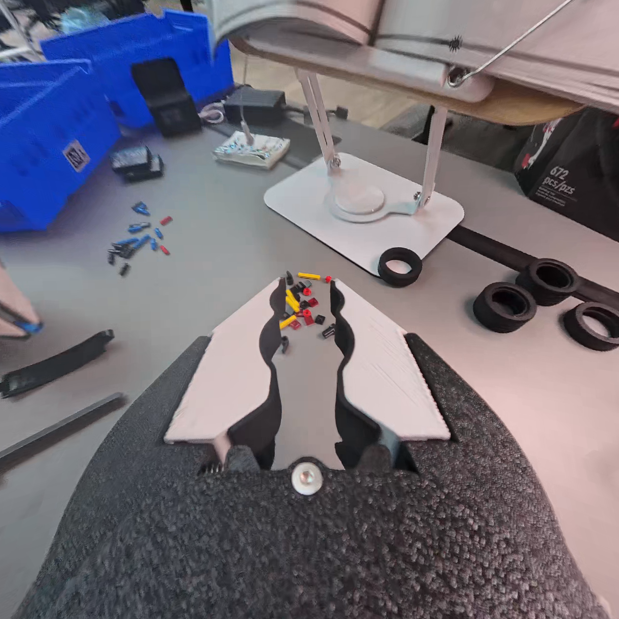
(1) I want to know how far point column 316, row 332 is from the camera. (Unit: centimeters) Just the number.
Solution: 25.1
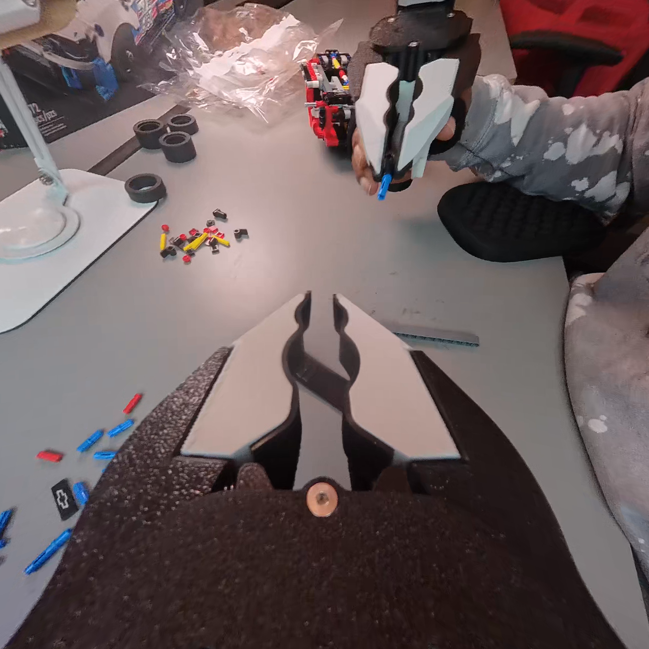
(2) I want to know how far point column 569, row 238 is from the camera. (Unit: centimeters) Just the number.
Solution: 29.9
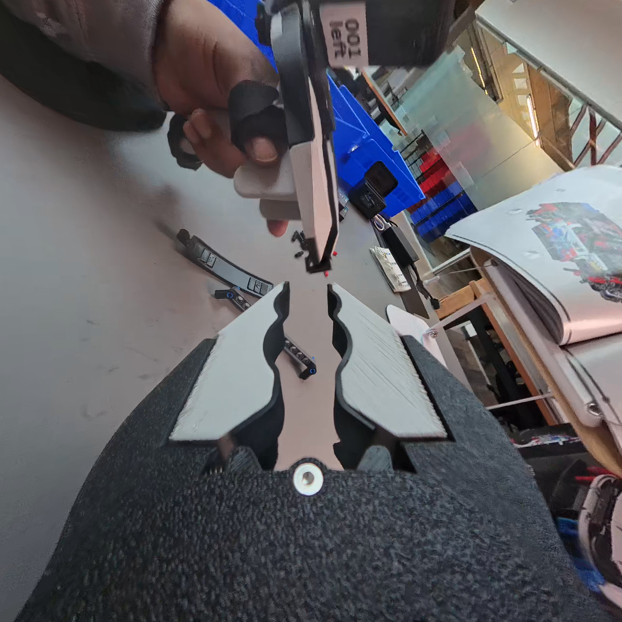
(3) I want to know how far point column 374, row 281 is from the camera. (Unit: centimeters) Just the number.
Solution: 46.3
